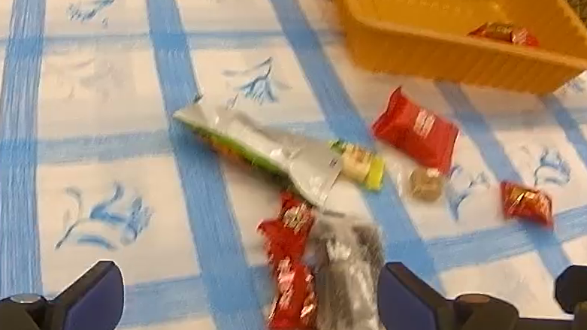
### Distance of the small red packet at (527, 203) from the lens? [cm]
37.3 cm

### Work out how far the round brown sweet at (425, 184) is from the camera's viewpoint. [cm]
37.5 cm

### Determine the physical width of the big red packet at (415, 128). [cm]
3.9 cm

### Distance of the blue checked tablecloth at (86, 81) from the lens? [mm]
400 mm

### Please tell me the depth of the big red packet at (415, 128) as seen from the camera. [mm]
391 mm

